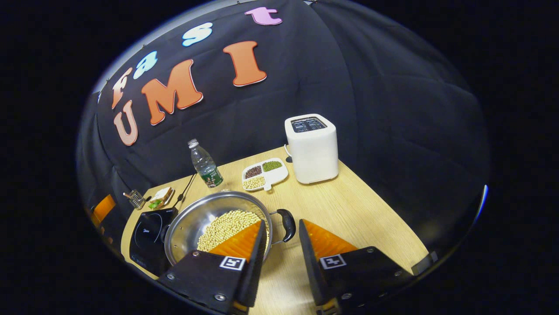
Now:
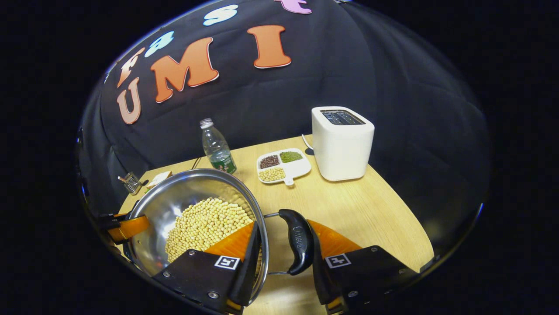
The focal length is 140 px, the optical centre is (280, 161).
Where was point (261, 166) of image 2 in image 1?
[246, 176]
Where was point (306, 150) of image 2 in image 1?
[287, 158]
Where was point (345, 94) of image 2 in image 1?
[322, 100]
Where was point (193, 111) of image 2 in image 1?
[185, 132]
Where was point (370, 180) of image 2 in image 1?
[344, 179]
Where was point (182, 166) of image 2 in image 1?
[180, 182]
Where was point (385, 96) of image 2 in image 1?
[362, 95]
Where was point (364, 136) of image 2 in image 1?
[329, 139]
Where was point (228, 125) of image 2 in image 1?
[217, 141]
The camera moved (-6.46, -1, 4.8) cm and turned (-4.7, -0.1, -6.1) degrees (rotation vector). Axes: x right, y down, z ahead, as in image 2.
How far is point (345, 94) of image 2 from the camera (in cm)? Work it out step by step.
Match in image 1: (322, 100)
Lens distortion: too large to triangulate
Depth: about 59.3 cm
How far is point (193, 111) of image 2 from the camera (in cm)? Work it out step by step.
Match in image 1: (185, 132)
Lens distortion: too large to triangulate
Depth: about 52.1 cm
